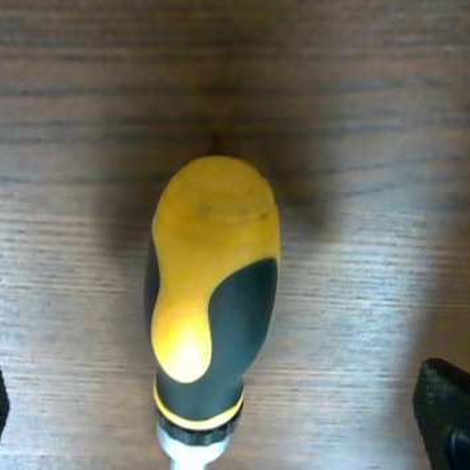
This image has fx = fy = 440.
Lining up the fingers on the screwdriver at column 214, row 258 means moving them 0.1 cm right and 3.2 cm up.
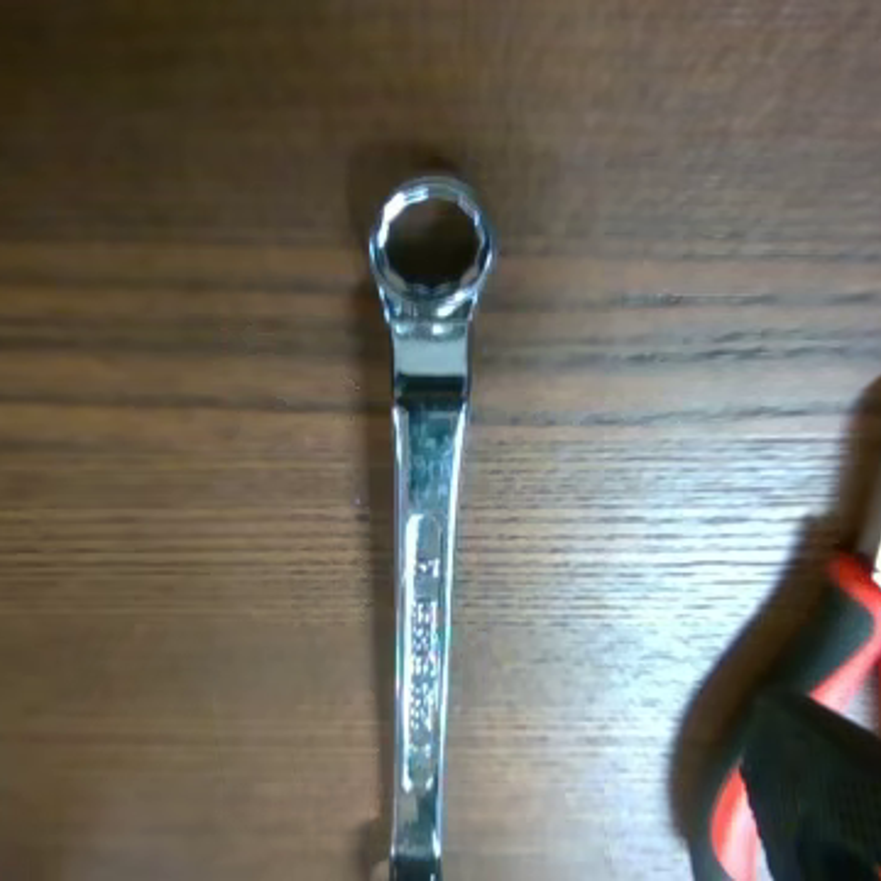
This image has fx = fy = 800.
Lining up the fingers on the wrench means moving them 1.0 cm right and 4.1 cm up.
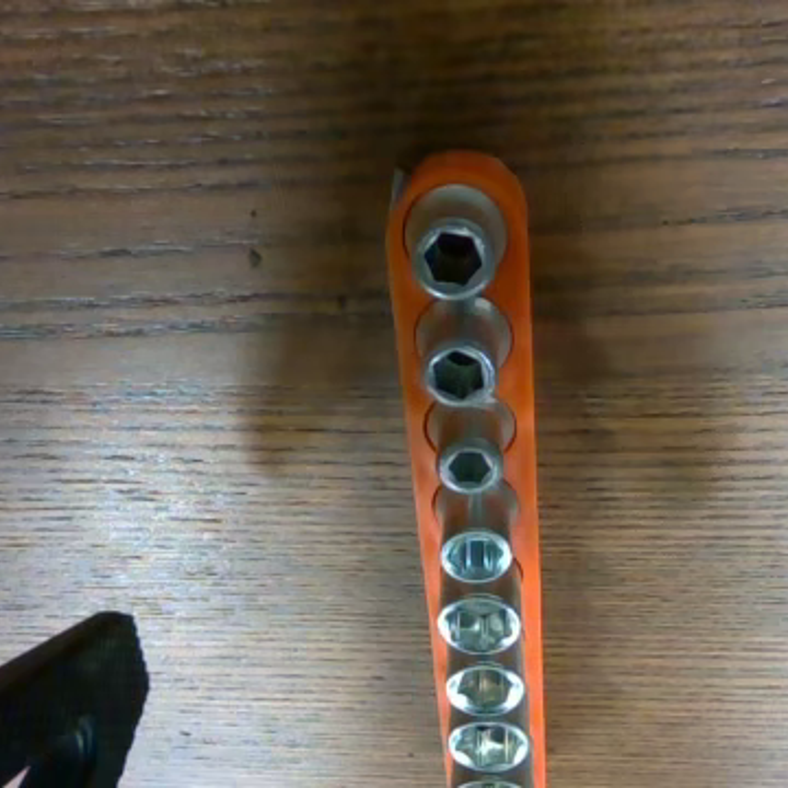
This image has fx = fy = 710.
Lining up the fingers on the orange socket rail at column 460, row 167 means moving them 0.2 cm left and 6.0 cm up.
